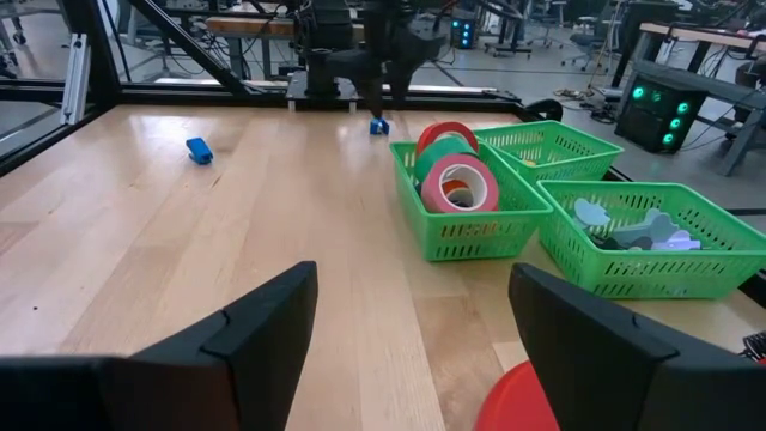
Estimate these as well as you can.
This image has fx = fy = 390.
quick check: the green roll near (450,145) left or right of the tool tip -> Right.
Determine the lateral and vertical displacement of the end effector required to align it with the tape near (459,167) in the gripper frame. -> Right 5.5 centimeters, then down 2.3 centimeters.
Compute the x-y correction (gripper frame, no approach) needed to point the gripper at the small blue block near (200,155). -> Left 23.4 centimeters, then down 4.0 centimeters.
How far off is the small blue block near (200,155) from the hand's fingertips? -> 44.1 centimeters.
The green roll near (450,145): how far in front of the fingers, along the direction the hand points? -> 27.1 centimeters.
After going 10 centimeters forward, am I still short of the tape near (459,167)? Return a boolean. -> True
